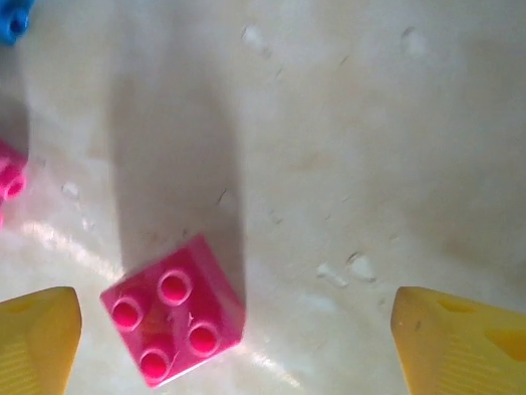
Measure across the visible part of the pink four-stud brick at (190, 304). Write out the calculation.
Physical size ≈ 3.5 cm
Endpoints: (124, 341), (228, 283)
Size in the image = √((228 − 124)² + (341 − 283)²) = 119 px
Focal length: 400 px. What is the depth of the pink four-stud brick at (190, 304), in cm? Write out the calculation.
Distance = focal length × physical size / size in the image = 400 × 3.5 / 119 = 11.8 cm
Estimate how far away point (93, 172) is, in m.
0.136
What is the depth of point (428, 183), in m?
0.124
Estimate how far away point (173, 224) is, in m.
0.133
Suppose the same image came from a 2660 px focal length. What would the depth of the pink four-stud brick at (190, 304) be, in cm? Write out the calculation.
Distance = focal length × physical size / size in the image = 2660 × 3.5 / 119 = 78.2 cm
